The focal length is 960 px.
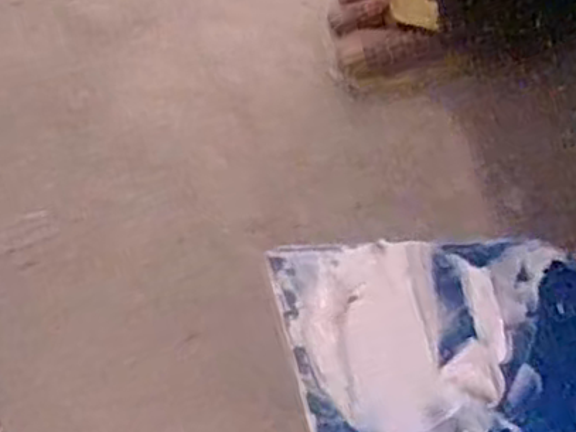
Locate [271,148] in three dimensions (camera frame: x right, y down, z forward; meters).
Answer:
(-0.010, -0.042, 0.600)

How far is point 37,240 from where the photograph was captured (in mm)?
584

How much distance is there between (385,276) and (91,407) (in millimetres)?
236

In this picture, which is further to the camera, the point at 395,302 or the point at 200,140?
the point at 200,140

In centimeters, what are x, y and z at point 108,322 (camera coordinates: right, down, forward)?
(-10.7, 6.3, 56.9)

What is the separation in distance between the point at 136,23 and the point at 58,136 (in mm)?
91

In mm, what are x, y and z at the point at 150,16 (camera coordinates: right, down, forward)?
(-89, -129, 633)

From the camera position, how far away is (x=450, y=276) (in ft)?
1.336

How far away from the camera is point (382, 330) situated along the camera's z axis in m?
0.397

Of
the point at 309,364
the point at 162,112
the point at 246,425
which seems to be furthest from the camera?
the point at 162,112

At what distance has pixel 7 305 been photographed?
1.881 ft

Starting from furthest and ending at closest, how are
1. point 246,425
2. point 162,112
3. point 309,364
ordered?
1. point 162,112
2. point 246,425
3. point 309,364

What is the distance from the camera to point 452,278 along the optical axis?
0.407 metres

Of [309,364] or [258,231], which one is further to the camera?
[258,231]

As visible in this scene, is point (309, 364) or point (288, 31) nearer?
point (309, 364)

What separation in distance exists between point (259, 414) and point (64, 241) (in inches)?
6.22

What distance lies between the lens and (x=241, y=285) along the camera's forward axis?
0.574 metres

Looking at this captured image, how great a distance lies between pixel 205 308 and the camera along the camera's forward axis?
0.569m

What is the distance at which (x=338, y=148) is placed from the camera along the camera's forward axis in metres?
0.600

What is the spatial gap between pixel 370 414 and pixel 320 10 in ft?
1.046

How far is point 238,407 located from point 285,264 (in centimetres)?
17.5

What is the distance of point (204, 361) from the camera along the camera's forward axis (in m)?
0.560

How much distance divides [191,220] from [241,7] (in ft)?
0.480
